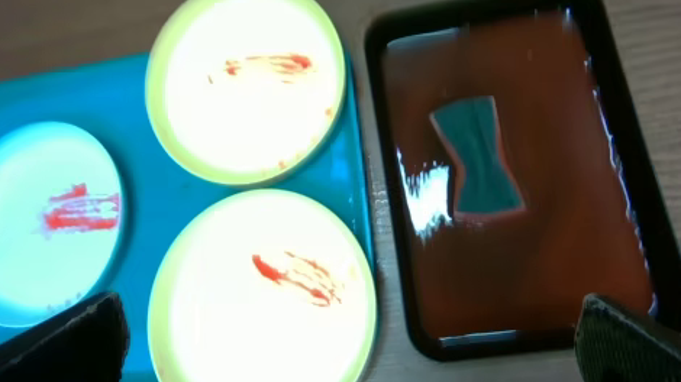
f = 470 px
**Question:** Left or right: which way must the jaws travel to line up with the light yellow-green plate seen at 245,67?
Options: left | right
**Answer:** left

**Question:** how far till the fingertips are even with the sponge seen at 487,196
Options: 44 cm | 79 cm | 25 cm | 141 cm
**Answer:** 25 cm

**Question:** Which way must you shift to be aligned with the sponge seen at 487,196: left or right?
Options: right | left
**Answer:** right

**Question:** How far must you still advance to be level with the light yellow-green plate seen at 245,67?
Options: 72 cm | 35 cm
**Answer:** 35 cm

